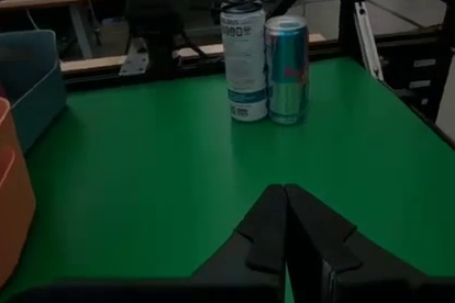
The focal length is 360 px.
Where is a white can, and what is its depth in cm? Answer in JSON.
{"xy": [242, 18], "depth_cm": 42.7}
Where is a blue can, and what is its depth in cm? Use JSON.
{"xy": [286, 27], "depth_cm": 43.3}
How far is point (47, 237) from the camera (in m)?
0.347
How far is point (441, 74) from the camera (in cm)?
71.7
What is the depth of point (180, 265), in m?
0.310
